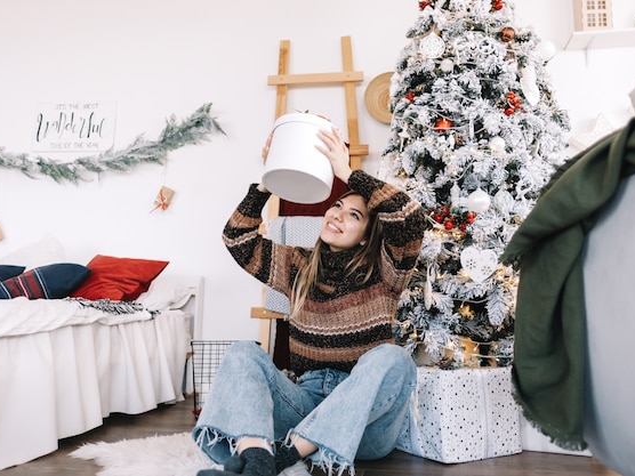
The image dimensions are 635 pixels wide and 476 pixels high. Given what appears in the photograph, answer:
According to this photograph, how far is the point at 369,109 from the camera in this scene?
8.17 feet

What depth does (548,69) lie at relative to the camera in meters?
2.43

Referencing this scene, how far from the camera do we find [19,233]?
9.10ft

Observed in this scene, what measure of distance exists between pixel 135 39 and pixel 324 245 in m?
2.13

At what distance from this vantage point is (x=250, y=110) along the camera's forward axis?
2672 millimetres

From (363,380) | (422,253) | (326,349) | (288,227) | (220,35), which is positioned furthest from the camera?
(220,35)

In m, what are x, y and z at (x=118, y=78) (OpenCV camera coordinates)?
(-1.10, -0.88, 2.83)

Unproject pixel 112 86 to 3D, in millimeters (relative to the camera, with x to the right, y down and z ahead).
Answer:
(-1131, -838, 2831)

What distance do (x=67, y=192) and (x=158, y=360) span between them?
1246mm

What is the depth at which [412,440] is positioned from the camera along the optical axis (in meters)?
1.48

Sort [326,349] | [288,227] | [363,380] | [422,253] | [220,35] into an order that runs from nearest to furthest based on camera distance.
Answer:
[363,380], [326,349], [422,253], [288,227], [220,35]

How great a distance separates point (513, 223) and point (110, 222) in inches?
79.5

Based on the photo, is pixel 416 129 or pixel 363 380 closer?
pixel 363 380

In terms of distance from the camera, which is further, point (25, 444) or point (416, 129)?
point (416, 129)

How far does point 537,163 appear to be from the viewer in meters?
1.81

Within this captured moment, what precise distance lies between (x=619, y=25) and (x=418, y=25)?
1.16 metres

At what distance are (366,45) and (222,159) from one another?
3.09ft

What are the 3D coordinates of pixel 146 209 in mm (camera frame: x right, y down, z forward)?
(-899, -150, 2700)

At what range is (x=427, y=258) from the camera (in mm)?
1727

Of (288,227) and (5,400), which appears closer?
(5,400)

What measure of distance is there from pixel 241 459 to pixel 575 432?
54 centimetres

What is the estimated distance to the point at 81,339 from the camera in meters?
1.64

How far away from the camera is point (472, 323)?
1.83 m
